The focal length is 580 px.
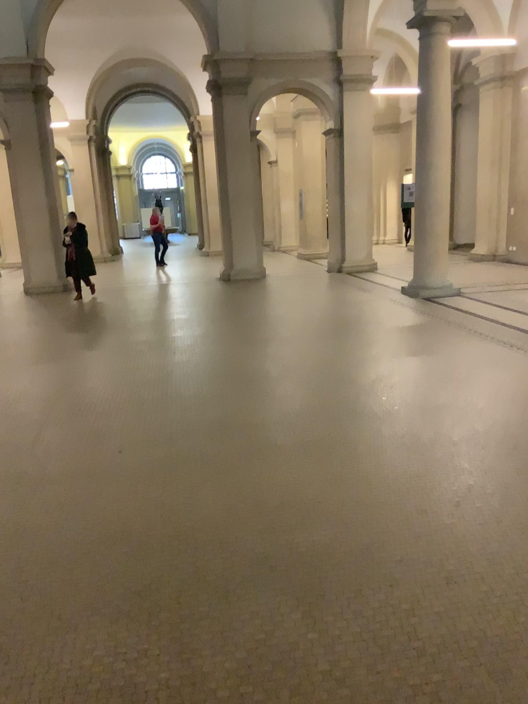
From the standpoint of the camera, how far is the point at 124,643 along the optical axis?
2.15 m

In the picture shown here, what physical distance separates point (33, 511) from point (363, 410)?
2.41 meters

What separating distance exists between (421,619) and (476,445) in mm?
1723

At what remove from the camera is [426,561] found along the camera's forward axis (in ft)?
8.34

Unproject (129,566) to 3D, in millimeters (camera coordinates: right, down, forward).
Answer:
(-599, 997, 2613)

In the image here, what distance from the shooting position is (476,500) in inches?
119

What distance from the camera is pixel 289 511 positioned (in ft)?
9.93

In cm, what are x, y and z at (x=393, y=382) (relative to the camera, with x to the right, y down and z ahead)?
(111, 32, 498)

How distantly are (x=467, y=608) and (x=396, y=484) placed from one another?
1033mm

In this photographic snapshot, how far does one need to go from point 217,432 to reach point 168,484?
82cm

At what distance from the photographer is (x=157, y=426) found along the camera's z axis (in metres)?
4.30

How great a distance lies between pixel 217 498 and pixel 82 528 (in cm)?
72

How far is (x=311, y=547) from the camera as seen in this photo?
2.70 m

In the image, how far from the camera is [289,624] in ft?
7.24

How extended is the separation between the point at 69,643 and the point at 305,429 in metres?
2.27

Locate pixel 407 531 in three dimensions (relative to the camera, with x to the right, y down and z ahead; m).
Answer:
(0.69, 0.89, 2.78)

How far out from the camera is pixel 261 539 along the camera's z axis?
2.79m

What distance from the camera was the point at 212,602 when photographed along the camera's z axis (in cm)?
235
